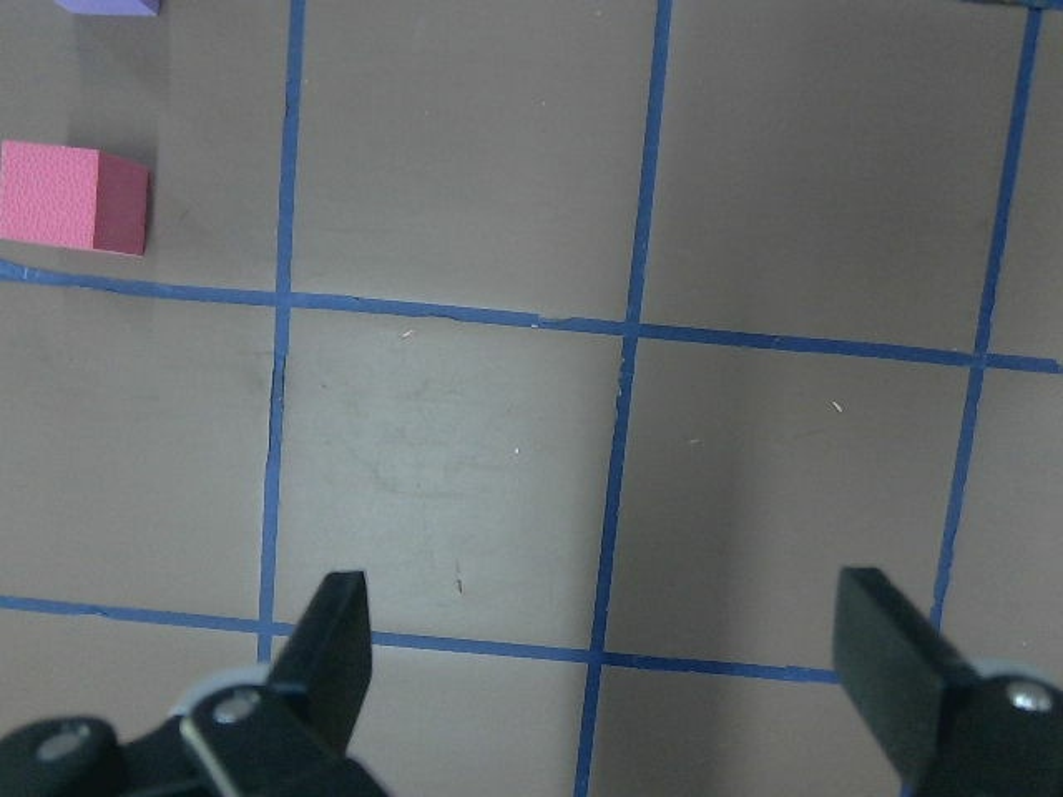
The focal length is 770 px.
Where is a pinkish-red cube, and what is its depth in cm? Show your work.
Position in the image: (72, 198)
Endpoints: (67, 246), (77, 148)
Apparent size = √((77 - 67)² + (246 - 148)²) = 99 px
True size ≈ 5.2 cm
Depth = focal length × true size / apparent size = 770 × 5.2 / 99 = 40.4 cm
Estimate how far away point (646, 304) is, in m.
0.478
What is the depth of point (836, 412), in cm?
48.8
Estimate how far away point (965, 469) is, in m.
0.494
